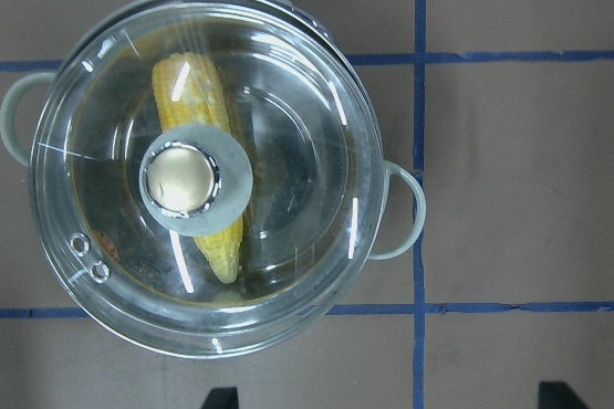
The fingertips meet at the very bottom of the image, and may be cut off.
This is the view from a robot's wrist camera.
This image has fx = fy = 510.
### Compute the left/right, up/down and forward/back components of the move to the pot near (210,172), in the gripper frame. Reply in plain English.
The gripper should go 0.089 m to the left, 0.064 m up and 0.135 m forward.

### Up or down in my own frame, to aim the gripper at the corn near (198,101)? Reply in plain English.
Move up.

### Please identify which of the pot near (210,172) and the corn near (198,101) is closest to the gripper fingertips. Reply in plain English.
The pot is the nearer one.

